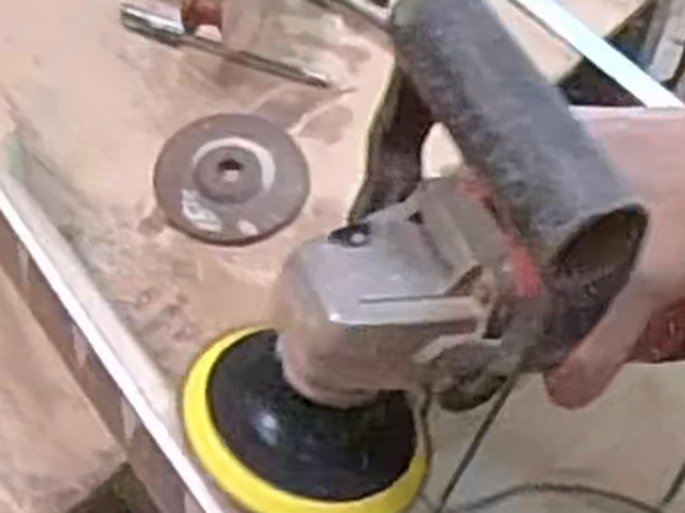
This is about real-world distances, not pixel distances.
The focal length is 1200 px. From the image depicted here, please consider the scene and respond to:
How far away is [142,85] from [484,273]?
1.283ft

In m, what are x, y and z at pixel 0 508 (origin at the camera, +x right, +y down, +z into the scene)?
(-0.166, 0.122, 0.592)

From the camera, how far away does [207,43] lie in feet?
2.43

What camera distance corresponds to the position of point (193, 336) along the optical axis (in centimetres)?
64.5

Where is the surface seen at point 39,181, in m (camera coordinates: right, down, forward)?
(-0.176, -0.044, 0.688)

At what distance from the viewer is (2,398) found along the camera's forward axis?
618mm

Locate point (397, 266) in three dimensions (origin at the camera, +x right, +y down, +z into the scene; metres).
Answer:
(0.019, 0.003, 0.413)

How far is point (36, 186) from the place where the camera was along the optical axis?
2.254 feet

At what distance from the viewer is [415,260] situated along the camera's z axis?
0.41 meters

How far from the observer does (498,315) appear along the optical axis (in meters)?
0.40

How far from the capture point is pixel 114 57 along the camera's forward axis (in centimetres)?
74.9

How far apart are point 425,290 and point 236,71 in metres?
0.36

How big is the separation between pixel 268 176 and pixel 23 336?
6.45 inches

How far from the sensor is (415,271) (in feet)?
1.34

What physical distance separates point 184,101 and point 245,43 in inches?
2.35

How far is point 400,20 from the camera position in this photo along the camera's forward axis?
1.351ft

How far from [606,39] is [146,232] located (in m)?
0.32

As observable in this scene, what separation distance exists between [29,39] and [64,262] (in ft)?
0.85
